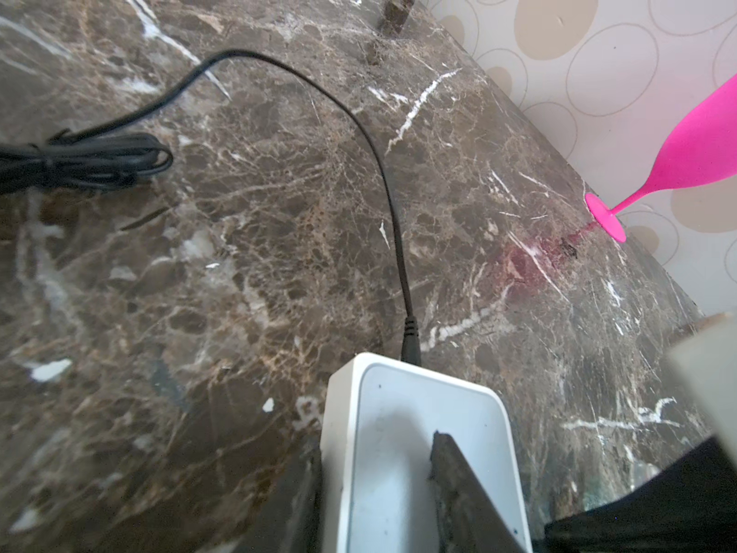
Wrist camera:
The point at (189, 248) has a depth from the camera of 115 millimetres.
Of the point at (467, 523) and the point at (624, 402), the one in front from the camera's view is the point at (467, 523).
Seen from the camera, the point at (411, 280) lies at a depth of 164 millimetres.
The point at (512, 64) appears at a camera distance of 486 millimetres.
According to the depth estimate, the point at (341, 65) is 241 millimetres from the camera.
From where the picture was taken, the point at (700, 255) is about 457 millimetres away.
